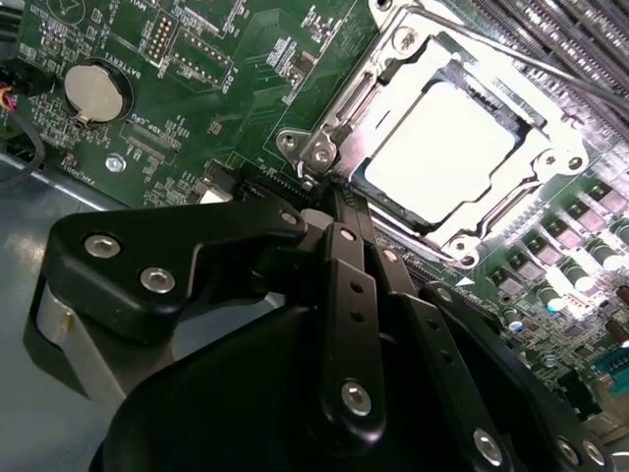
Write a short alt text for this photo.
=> Black robotic gripper over a computer motherboard
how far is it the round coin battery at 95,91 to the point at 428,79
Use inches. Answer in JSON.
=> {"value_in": 4.5}
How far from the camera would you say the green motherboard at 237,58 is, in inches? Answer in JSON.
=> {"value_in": 5.3}
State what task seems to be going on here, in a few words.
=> Robotic computer assembly or servicing
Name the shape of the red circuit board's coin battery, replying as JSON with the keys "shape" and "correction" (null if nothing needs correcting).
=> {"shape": "round", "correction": "The circuit board is green, not red."}
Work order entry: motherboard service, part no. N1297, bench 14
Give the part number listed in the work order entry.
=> N1297
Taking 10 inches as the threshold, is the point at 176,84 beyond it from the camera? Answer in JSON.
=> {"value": false}
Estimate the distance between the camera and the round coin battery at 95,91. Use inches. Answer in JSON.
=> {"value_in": 5.4}
